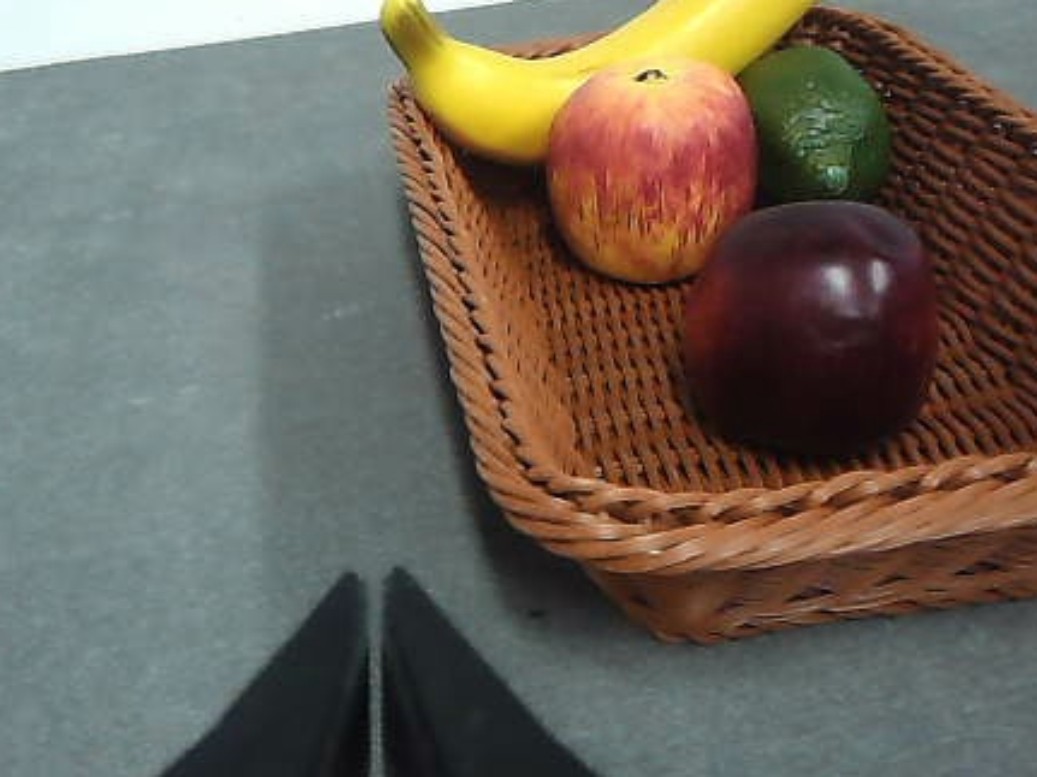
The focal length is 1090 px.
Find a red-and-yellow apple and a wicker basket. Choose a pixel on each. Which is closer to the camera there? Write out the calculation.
Red-and-yellow apple: at (650, 159), depth ≈ 34.1 cm
Wicker basket: at (713, 537), depth ≈ 20.6 cm
Depths: 20.6 < 34.1
Closer to the camera: wicker basket
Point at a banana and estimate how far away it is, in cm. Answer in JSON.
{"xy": [494, 99], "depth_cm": 38.9}
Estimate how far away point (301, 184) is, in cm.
50.6
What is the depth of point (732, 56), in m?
0.399
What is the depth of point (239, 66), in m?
0.665
